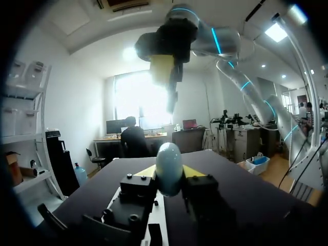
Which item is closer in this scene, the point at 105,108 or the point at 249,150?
the point at 249,150

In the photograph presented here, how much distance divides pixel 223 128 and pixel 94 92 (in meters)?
3.175

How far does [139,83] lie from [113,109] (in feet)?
3.424

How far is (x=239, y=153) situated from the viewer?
4.977ft

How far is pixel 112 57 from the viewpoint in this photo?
5.814ft

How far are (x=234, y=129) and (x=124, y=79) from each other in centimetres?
302.1

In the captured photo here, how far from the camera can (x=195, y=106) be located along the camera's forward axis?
2.804m

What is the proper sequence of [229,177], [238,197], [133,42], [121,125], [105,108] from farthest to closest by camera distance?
[105,108] → [121,125] → [133,42] → [229,177] → [238,197]

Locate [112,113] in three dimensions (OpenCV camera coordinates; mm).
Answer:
(-1585, -331, 2725)

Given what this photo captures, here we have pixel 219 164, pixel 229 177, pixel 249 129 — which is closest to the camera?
pixel 229 177

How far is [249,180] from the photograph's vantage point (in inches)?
9.98

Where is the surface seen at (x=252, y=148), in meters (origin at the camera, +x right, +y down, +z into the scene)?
(1.351, 0.363, 1.322)

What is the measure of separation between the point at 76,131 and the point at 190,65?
3158 millimetres

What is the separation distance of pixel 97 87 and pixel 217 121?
120.74 inches

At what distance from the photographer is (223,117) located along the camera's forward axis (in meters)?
2.045

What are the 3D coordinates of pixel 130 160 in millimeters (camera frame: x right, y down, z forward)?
(-244, 227, 636)

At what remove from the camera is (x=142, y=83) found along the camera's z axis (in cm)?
275.5

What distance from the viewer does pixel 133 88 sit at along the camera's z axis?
2.749m

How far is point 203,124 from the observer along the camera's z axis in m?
2.799

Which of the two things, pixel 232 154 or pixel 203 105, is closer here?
pixel 232 154

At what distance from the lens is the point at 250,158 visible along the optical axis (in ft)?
4.335

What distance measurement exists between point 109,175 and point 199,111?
2714 mm

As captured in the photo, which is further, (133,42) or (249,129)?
(133,42)
